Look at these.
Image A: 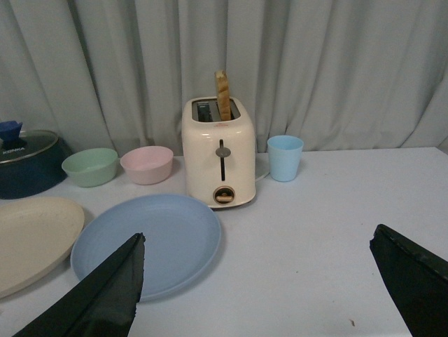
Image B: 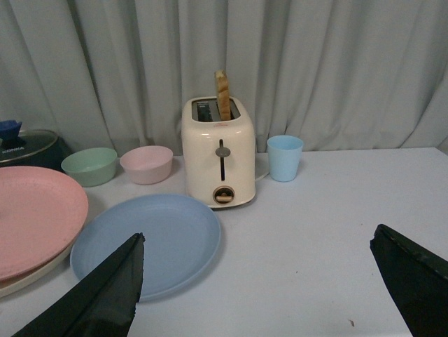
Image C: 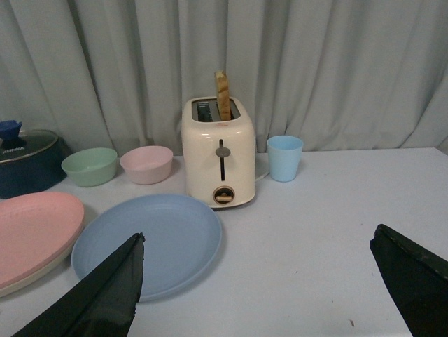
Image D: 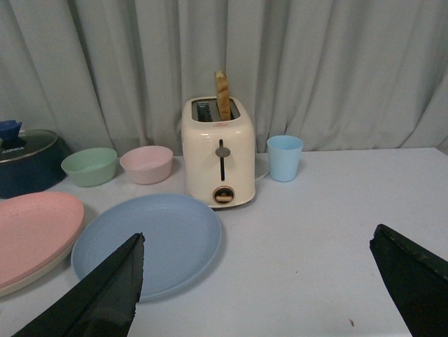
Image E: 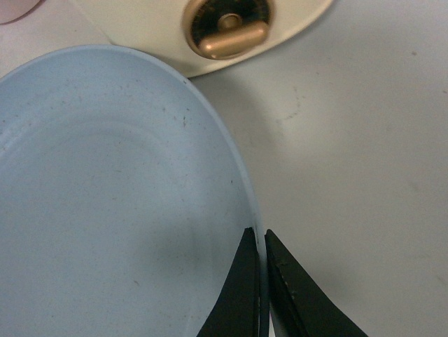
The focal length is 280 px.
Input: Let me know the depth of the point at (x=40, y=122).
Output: Roughly 17.0 centimeters.
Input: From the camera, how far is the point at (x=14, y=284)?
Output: I'd say 15.3 centimeters.
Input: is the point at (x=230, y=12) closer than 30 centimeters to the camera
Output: Yep
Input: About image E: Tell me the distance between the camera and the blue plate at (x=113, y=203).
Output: It's roughly 14.3 centimeters from the lens.
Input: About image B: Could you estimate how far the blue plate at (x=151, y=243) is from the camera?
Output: Its depth is about 46.0 centimeters.
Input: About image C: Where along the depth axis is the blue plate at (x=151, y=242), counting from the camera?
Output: Approximately 46.2 centimeters.
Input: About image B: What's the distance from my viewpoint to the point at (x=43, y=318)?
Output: It's 6.3 centimeters away.
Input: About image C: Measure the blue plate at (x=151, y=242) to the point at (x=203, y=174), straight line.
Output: That's roughly 14.4 centimeters.
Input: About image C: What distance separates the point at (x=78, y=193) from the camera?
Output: The depth is 59.9 centimeters.
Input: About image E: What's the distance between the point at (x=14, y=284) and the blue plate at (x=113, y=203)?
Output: Roughly 7.5 centimeters.
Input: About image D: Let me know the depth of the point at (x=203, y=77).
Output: That's 61.4 centimeters.
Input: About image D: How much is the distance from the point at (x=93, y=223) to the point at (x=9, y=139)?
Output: Looks like 31.2 centimeters.
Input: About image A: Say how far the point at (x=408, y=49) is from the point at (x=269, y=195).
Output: Around 43.0 centimeters, point to point.
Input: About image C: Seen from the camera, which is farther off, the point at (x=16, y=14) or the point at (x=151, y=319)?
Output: The point at (x=16, y=14) lies farther out.
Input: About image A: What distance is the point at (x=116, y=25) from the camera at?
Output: 54.3 centimeters.
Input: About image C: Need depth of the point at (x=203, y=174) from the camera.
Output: 48.8 centimeters or so.
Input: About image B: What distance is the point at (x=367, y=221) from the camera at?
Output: The camera is 50.0 centimeters from the point at (x=367, y=221).
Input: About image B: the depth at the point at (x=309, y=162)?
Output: The depth is 69.5 centimeters.
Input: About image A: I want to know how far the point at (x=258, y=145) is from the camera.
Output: Roughly 71.9 centimeters from the viewpoint.
